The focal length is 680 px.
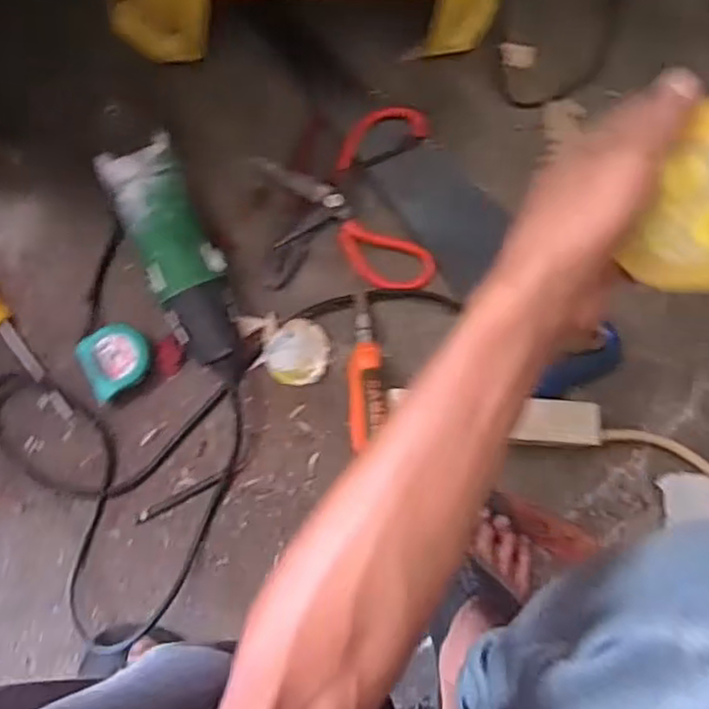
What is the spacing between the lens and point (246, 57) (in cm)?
66.3

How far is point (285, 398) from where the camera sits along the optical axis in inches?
25.37

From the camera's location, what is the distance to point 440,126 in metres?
0.690

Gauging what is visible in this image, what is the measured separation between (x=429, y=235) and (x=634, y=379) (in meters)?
0.250

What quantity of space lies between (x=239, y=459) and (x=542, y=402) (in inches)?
11.22

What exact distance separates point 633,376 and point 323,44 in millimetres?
450

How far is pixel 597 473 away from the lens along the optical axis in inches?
27.92

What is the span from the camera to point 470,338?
1.066ft

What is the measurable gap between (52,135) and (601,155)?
0.486 m

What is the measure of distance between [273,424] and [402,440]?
1.079 ft

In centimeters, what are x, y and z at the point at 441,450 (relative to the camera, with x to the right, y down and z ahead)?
(4.0, 4.5, 32.4)

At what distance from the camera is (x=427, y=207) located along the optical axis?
0.680m

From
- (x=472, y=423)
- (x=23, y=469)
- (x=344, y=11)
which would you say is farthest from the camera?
(x=344, y=11)

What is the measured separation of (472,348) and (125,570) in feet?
1.418

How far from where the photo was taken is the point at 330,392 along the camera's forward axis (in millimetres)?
655

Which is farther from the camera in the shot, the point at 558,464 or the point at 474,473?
the point at 558,464

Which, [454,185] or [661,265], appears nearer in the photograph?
[661,265]

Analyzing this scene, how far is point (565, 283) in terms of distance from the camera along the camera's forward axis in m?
0.326

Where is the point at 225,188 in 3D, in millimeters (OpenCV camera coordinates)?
(-132, -170, 686)

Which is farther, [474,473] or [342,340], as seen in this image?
[342,340]

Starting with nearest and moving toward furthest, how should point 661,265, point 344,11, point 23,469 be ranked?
point 661,265 < point 23,469 < point 344,11

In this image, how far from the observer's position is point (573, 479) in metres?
0.705

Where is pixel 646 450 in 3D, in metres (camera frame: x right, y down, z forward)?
(0.291, 0.096, 0.711)
